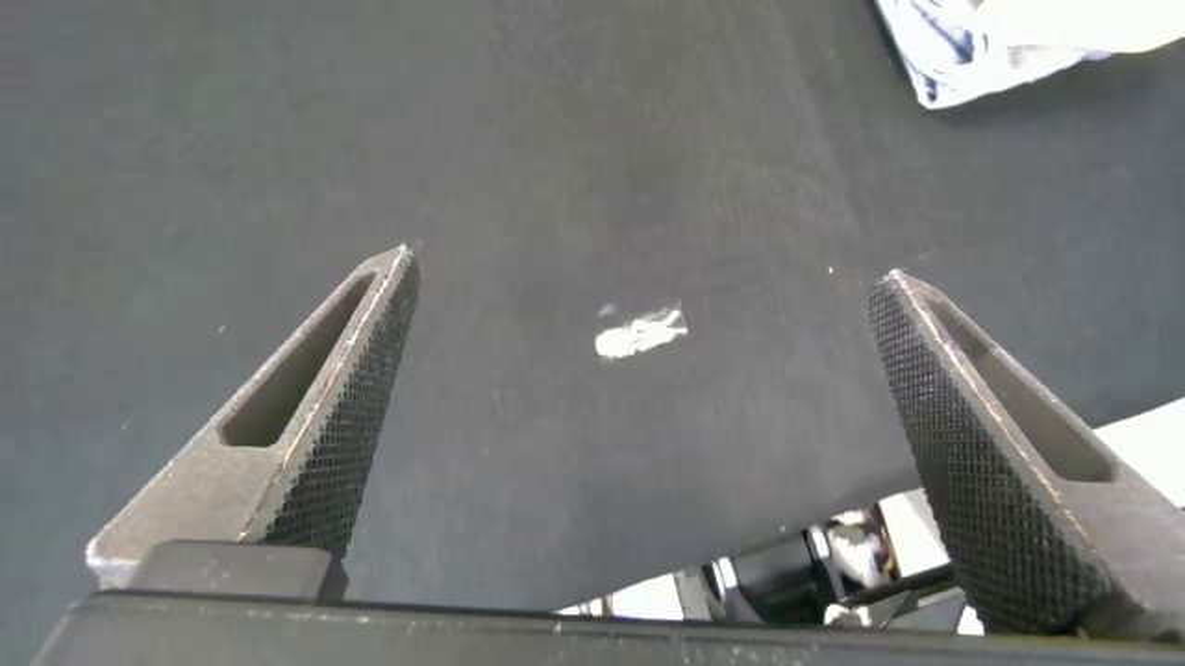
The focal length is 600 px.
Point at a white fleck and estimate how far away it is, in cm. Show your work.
Position in the image: (632, 339)
Opposite edges: (597, 350), (683, 318)
Apparent size = sqrt((683 - 597)^2 + (350 - 318)^2) = 92 px
Physical size ≈ 6.0 cm
Distance = focal length * physical size / apparent size = 600 * 6.0 / 92 = 39.1 cm
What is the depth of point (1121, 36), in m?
0.358
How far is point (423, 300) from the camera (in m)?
0.373
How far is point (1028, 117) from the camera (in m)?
0.425
